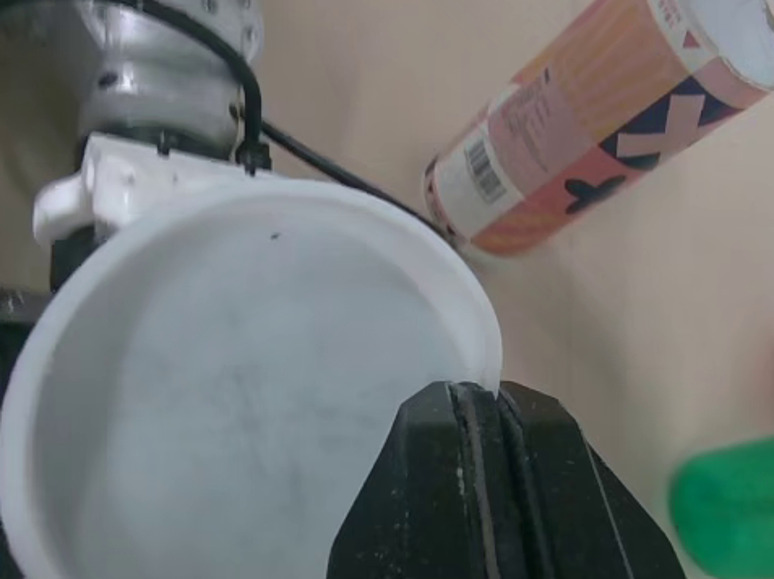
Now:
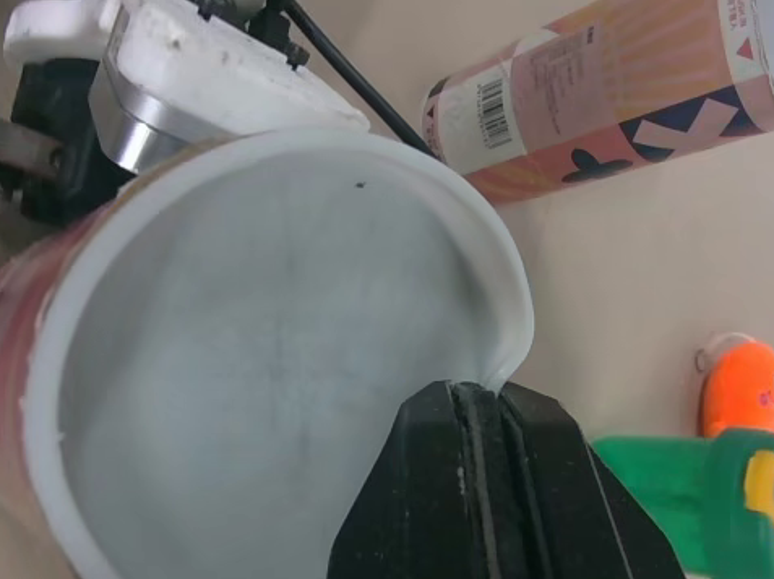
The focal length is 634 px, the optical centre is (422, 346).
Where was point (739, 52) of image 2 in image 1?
[685, 45]
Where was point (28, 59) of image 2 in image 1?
[53, 237]
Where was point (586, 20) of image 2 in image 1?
[541, 64]
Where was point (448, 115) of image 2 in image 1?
[445, 186]
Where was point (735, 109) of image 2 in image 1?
[702, 97]
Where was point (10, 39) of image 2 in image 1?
[37, 225]
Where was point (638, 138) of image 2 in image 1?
[621, 152]
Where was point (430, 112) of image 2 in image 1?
[430, 188]
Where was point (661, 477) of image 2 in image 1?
[763, 481]
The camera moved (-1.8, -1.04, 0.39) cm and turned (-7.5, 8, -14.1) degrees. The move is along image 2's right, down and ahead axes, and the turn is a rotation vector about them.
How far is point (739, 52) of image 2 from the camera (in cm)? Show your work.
In image 1: (685, 45)
Lens distortion: small
Corrected for the turn = (685, 45) rotated by (7.5, -8, 14.1) degrees = (675, 23)
Disparity in x = 675 - 739 = -64 px
Pixels from centre = 675 - 422 = 253 px
Depth = (focal length * move right - pixels from centre * move ahead) / disparity = (634 * (-1.8) - 253 * 0.39) / (-64) = (-1141.2 - 98.67) / (-64) = -1239.87 / (-64) = 19.4 cm
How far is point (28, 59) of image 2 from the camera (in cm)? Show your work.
In image 1: (53, 237)
Lens distortion: too large to triangulate
Depth by eye ≈ 13.6 cm
